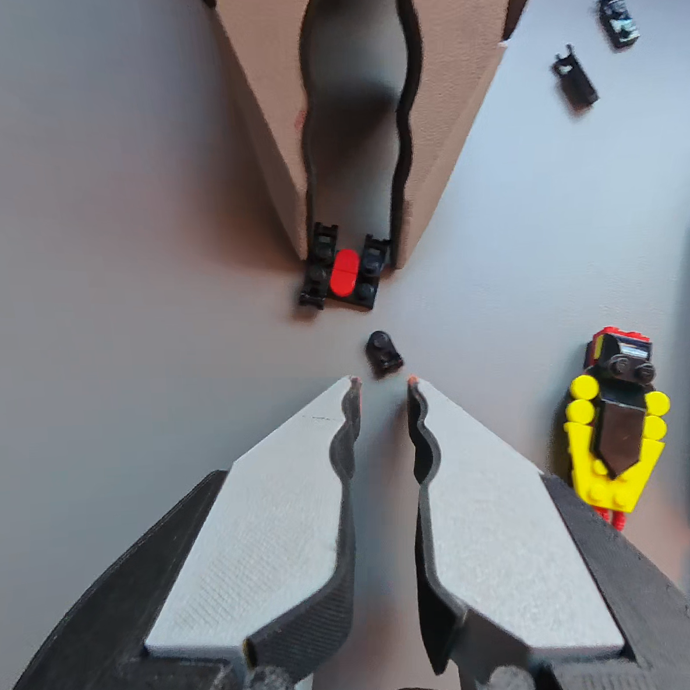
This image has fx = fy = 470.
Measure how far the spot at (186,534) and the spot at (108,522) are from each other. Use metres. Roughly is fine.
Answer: 0.08 metres
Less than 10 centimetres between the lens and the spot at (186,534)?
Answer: yes
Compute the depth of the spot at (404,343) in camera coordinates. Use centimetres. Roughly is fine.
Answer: 16 centimetres
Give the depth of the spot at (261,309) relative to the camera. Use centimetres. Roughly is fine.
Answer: 17 centimetres
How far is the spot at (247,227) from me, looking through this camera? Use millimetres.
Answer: 174 millimetres
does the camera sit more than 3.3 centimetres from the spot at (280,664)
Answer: yes
